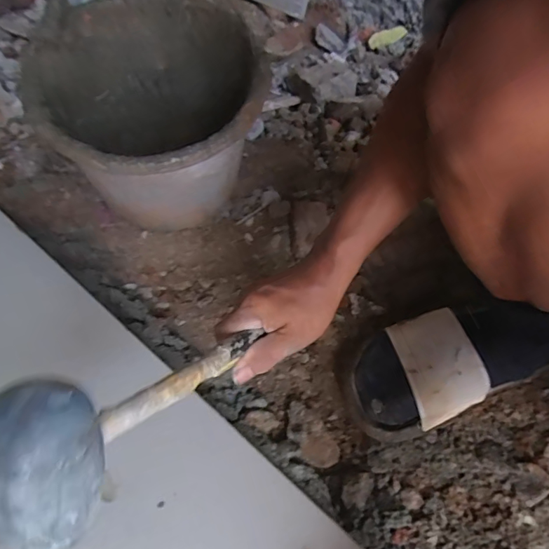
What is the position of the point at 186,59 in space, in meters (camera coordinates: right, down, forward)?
(-0.117, -0.287, 0.589)

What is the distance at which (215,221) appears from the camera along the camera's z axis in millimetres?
618

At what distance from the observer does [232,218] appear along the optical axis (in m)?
0.635

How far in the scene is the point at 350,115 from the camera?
78.2cm

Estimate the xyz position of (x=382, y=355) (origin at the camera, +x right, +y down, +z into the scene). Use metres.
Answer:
(0.112, 0.084, 0.465)

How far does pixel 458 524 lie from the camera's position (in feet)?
1.380

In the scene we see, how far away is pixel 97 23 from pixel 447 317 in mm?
543

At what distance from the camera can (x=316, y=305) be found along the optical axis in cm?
36.7

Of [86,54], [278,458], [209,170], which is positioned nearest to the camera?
[278,458]

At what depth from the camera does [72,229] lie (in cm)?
60.1

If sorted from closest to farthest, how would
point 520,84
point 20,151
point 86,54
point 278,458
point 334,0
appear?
point 520,84 < point 278,458 < point 86,54 < point 20,151 < point 334,0

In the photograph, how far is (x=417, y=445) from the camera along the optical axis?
462mm

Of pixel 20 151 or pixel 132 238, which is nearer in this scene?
pixel 132 238

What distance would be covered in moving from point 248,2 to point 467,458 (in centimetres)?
103.7

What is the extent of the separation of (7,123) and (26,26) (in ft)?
1.297

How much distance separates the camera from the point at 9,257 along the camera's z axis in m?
0.541

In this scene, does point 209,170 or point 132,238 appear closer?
point 209,170

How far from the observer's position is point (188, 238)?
1.944 feet

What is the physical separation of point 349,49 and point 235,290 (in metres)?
0.672

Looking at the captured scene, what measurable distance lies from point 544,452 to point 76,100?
2.159ft

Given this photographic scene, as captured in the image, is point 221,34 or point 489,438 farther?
point 221,34

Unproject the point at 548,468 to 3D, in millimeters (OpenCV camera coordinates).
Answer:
(279, 197, 458)

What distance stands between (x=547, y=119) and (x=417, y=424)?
0.337 m
